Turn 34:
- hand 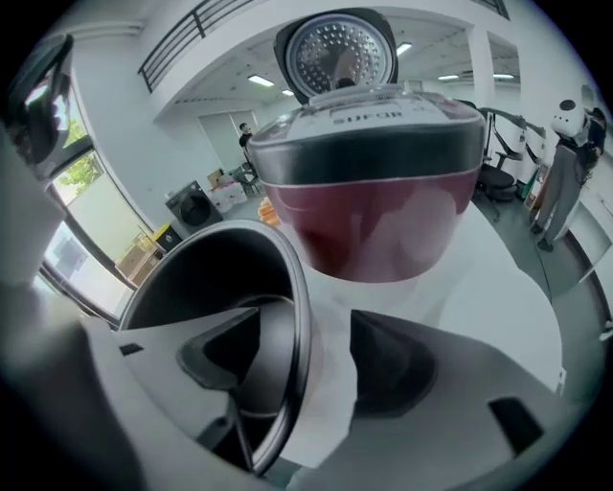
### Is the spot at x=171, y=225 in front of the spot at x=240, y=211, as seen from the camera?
yes

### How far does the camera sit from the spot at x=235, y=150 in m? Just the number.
3.86

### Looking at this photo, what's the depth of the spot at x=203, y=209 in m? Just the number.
2.19

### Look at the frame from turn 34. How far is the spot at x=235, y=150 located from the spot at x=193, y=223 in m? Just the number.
3.16

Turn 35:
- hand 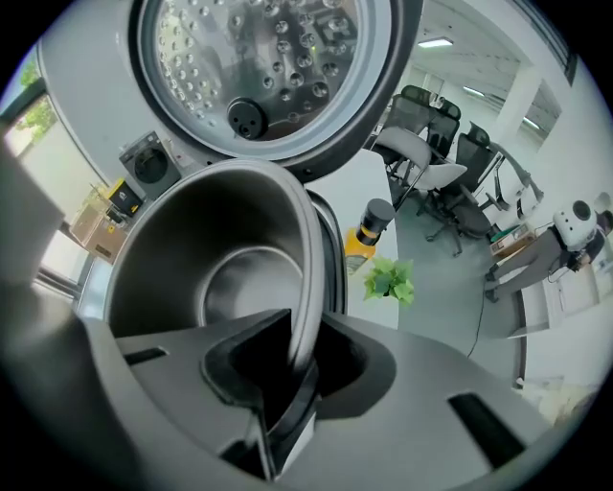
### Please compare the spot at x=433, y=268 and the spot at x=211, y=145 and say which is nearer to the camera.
spot at x=211, y=145

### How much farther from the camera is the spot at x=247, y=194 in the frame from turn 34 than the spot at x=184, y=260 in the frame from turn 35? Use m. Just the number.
3.37

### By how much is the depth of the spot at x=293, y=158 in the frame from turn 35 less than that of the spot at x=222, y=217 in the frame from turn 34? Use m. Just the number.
2.38

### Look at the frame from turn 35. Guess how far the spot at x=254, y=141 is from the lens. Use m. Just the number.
0.14

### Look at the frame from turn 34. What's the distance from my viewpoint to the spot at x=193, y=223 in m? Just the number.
2.06

